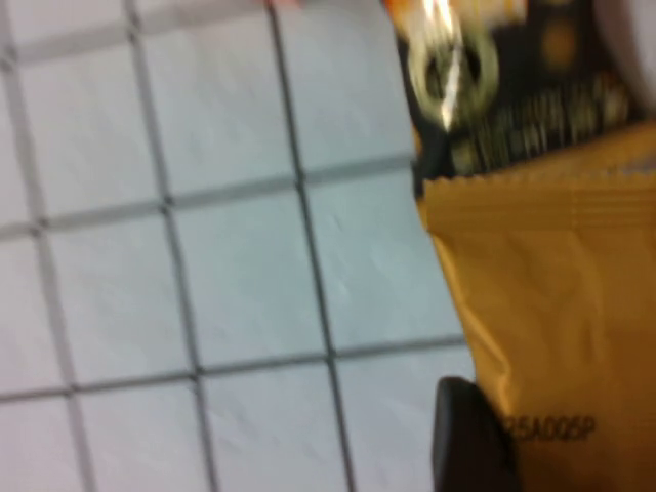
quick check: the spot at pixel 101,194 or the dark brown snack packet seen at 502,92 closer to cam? dark brown snack packet seen at 502,92
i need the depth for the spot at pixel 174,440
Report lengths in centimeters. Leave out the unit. 18.7
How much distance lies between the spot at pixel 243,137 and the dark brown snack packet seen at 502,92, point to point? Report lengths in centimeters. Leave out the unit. 7.2
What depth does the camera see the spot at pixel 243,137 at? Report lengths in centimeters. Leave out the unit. 17.9
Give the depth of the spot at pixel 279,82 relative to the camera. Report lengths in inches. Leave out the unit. 6.9
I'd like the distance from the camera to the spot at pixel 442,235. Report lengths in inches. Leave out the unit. 4.5
